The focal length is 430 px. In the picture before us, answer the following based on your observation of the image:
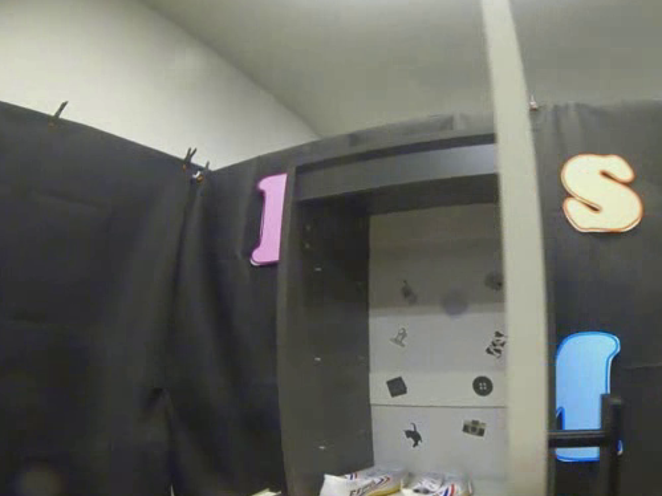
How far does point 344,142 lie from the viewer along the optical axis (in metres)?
1.197

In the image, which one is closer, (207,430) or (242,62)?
(207,430)

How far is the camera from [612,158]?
80.6 cm

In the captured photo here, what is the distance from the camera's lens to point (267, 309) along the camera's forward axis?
3.699 ft

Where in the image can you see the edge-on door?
(516, 387)

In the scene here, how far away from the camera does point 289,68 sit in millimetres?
2432

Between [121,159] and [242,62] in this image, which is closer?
[121,159]

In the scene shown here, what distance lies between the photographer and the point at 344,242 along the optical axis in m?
0.823

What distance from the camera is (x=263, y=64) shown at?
7.859 ft

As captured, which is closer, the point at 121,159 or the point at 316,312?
the point at 316,312

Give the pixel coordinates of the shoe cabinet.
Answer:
[325,361]

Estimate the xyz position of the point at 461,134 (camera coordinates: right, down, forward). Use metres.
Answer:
(0.162, -0.183, 0.561)

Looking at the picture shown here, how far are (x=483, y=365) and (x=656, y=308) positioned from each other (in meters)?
0.377

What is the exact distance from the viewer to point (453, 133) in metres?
0.570

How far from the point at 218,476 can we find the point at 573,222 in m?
1.168

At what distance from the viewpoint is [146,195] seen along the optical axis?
1.347 metres

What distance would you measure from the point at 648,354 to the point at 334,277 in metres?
0.623

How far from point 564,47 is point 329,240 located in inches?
69.10

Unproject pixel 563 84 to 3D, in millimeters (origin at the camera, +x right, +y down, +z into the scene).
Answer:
(997, -979, 1763)
